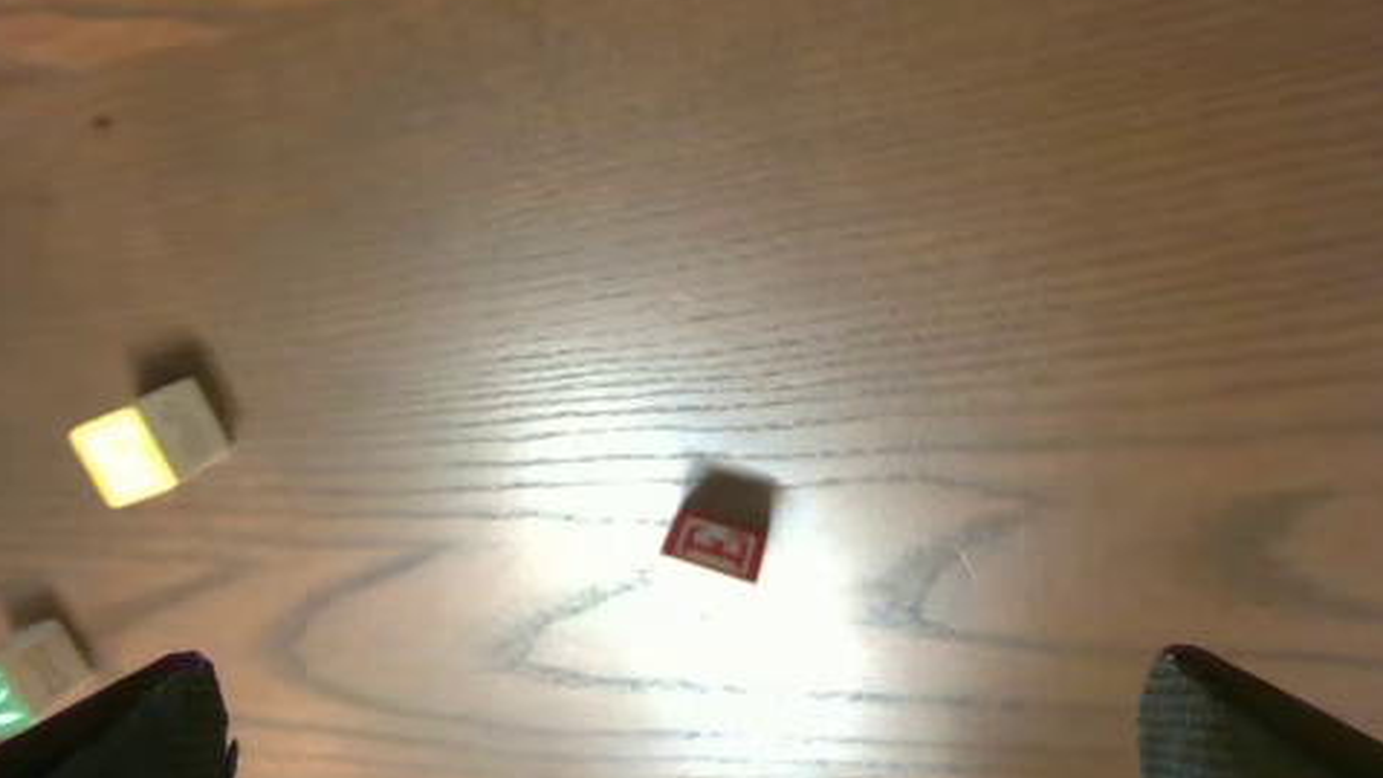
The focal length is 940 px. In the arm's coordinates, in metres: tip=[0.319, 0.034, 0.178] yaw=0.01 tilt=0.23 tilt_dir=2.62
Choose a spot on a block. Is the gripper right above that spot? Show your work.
Block: at (151, 441)
Spot straight below the gripper: (805, 301)
Gap right in the image ≈ -0.208 m
Gap up in the image ≈ -0.051 m
Image right, in the arm's axes = (cos(yaw), sin(yaw)) = (cos(0.01), sin(0.01)) = (1.000, 0.010)
Image up, in the arm's axes = (-sin(yaw), cos(yaw)) = (-0.010, 1.000)
Move = gap right * image right + gap up * image up = -0.208 * (1.000, 0.010) + (-0.051) * (-0.010, 1.000) = (-0.207, -0.053) m
Target = tip + move = (0.319, 0.034) + (-0.207, -0.053) = (0.112, -0.019) m
Length of the move = sqrt((-0.207)^2 + (-0.053)^2) = 0.214 m
Lined up (within 0.02 m)? 0.214 >= 0.02, so no
